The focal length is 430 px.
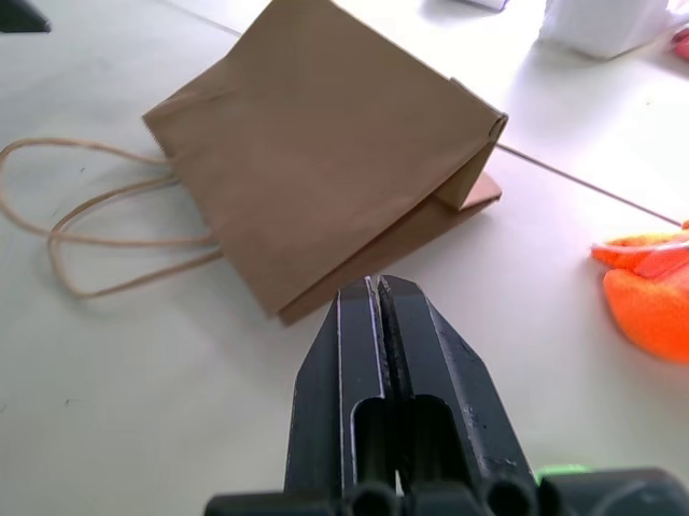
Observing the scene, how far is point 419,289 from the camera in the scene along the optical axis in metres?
0.083

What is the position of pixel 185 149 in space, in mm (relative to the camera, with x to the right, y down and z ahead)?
(-95, -68, 264)

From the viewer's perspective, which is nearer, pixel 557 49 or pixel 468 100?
pixel 468 100

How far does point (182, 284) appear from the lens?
223 mm

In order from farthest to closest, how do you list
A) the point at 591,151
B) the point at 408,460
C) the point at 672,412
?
the point at 591,151, the point at 672,412, the point at 408,460

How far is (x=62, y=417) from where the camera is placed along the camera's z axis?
0.185 m

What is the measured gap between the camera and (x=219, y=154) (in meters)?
0.256

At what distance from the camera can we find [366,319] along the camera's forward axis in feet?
0.247

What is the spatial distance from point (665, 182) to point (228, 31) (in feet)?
1.223

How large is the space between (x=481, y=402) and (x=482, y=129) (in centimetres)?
16.8

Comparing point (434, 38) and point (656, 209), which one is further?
point (434, 38)

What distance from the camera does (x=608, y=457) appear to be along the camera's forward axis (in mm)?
178

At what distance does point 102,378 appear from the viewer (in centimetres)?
19.5

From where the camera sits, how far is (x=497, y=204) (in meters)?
0.256

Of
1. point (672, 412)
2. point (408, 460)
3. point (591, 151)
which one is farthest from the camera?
point (591, 151)

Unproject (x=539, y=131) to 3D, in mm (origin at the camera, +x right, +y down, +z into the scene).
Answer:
(143, -90, 300)

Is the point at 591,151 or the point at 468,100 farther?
the point at 591,151

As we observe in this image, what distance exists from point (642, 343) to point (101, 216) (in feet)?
0.975

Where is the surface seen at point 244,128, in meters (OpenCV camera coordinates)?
(-0.057, -0.079, 0.259)

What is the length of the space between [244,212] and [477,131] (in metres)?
0.126

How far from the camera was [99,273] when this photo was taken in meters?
0.226

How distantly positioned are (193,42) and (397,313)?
0.392 m

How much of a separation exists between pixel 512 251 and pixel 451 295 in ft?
0.159
